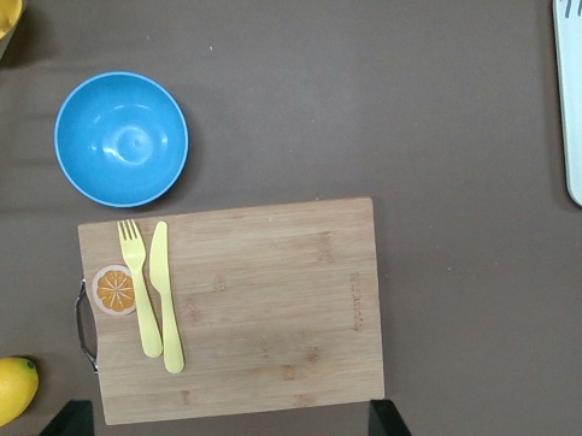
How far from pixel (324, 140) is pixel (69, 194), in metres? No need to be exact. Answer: I get 0.29 m.
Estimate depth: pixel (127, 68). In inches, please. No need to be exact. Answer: It's about 20 in away.
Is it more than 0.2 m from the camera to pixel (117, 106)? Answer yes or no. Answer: yes
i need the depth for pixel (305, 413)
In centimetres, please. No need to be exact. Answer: I'd say 55 cm.
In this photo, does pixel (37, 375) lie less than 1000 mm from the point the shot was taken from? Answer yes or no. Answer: yes
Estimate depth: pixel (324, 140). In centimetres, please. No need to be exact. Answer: That's 53 cm.
